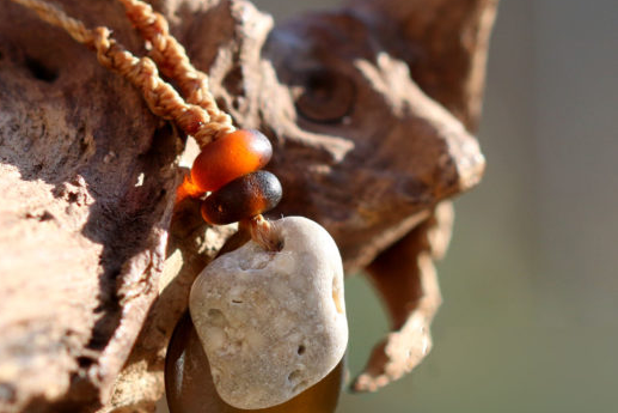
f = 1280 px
| true width of the white stone pendant at pixel (x=273, y=315) | 1.9 cm. |
